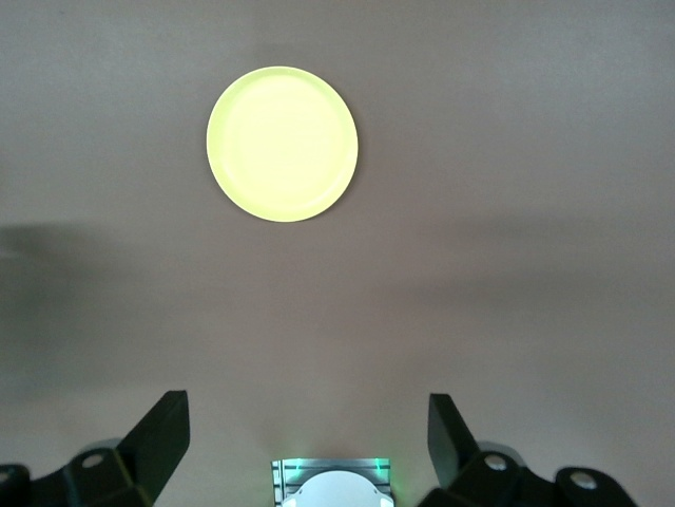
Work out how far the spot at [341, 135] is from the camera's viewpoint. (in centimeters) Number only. 51
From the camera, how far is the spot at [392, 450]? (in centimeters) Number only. 67
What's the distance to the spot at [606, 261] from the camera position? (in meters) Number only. 0.56
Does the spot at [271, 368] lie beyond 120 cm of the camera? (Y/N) N.
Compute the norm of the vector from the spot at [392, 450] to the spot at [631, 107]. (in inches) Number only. 24
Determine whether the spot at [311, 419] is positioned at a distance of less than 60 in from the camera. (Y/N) Y.
